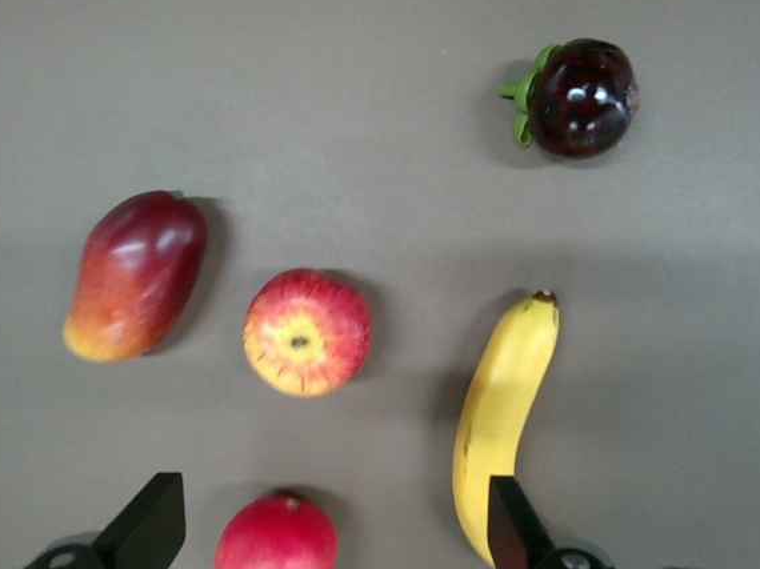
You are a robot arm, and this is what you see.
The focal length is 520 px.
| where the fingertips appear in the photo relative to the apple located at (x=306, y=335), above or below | below |
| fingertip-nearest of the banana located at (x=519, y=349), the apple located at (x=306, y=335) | apple |
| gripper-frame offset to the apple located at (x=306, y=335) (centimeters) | left: 2.4, up: 3.7 and forward: 12.2 |
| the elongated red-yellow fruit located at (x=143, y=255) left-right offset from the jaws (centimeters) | left: 11.9 |
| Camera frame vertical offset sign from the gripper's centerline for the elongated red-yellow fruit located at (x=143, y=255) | up |
